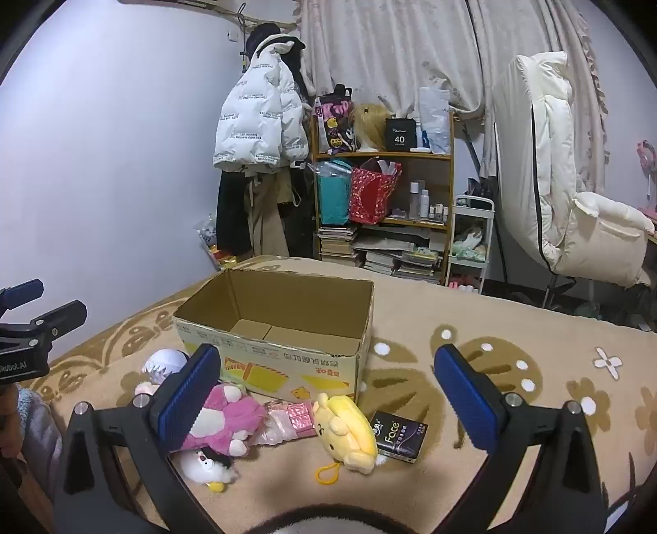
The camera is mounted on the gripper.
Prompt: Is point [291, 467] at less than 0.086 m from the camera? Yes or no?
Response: No.

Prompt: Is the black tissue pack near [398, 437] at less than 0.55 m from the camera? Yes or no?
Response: Yes.

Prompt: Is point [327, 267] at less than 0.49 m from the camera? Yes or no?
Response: No.

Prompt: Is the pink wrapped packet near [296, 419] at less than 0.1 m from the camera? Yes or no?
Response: No.

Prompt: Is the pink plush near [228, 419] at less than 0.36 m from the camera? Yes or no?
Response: Yes.

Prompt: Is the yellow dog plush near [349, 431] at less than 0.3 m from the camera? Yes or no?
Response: Yes.

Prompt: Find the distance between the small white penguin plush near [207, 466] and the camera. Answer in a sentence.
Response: From where the picture was taken, the small white penguin plush near [207, 466] is about 0.176 m away.

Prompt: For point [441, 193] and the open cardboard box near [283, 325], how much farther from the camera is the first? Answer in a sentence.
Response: Relative to the camera, point [441, 193] is deeper than the open cardboard box near [283, 325] by 0.780 m.

